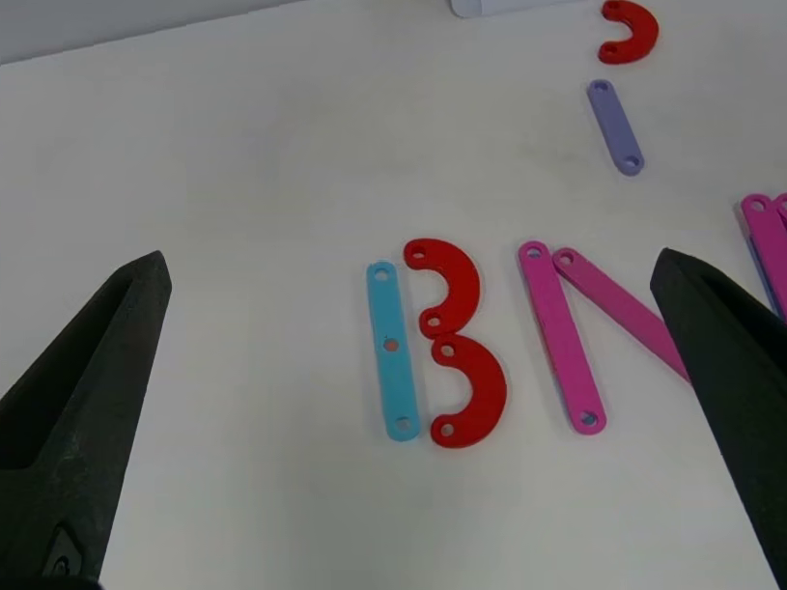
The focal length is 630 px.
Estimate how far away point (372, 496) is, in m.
0.355
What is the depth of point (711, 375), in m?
0.102
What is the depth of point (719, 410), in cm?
10.0
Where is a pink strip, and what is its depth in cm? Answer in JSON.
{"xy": [567, 355], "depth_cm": 37.2}
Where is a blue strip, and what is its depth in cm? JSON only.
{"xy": [399, 408], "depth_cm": 36.5}
